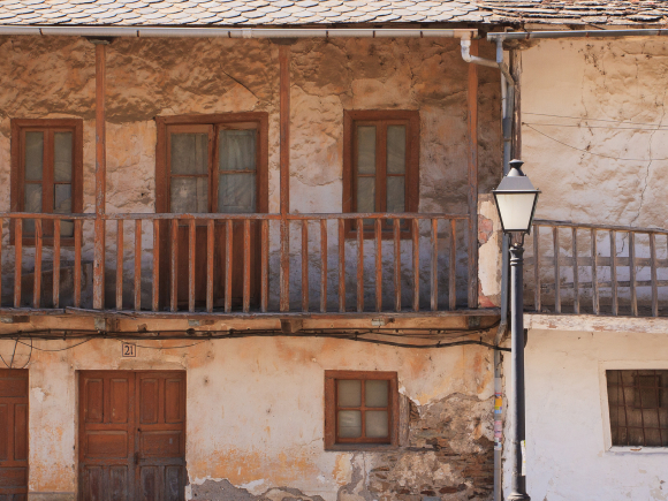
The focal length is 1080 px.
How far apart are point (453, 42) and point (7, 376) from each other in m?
5.33

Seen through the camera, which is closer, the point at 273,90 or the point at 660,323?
the point at 660,323

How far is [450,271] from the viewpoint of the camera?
369 inches

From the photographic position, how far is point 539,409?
32.1 ft

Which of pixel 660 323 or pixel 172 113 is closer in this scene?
pixel 660 323

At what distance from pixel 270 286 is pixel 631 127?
12.6 ft

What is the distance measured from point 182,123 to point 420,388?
3617 millimetres

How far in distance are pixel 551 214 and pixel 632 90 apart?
143 cm

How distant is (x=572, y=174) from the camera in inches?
396

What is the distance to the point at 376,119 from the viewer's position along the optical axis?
10.8 m

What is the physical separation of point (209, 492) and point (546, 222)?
13.3 feet

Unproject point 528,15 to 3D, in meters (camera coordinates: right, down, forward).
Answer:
(1.66, -2.01, 9.11)

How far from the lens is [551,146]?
1007 centimetres

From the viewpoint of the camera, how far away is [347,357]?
1020cm

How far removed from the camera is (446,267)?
1047 centimetres

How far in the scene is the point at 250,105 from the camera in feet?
35.8

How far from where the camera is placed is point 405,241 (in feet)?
34.9

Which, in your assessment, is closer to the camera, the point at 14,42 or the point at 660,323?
the point at 660,323

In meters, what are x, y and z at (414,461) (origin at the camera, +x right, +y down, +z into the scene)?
(0.75, 1.95, 10.08)

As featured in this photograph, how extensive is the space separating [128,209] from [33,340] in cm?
157

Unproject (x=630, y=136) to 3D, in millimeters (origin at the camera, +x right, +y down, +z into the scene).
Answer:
(2820, -1084, 10054)
